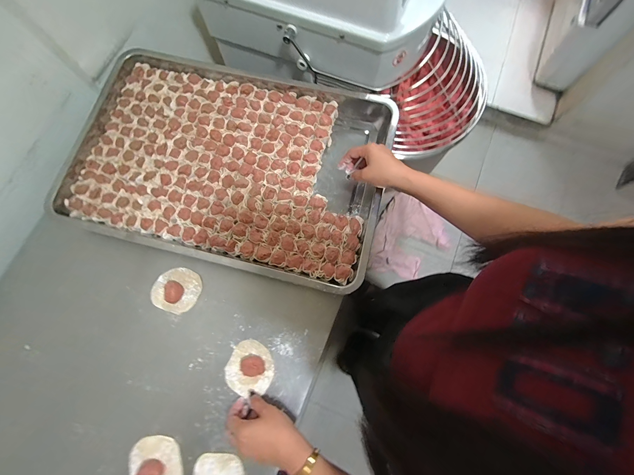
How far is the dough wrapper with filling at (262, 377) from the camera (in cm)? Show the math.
Edge pixels: (245, 339), (245, 396)
Real size ≈ 9.6 cm
Size in pixels = 396 - 339 = 57 px
Focal length ≈ 280 px
Distance from the camera = focal length · real size / size in pixels = 280 · 9.6 / 57 = 47.2 cm
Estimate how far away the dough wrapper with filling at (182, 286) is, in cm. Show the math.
Edge pixels: (150, 290), (202, 290)
Real size ≈ 9.3 cm
Size in pixels = 202 - 150 = 52 px
Distance from the camera = focal length · real size / size in pixels = 280 · 9.3 / 52 = 50.1 cm
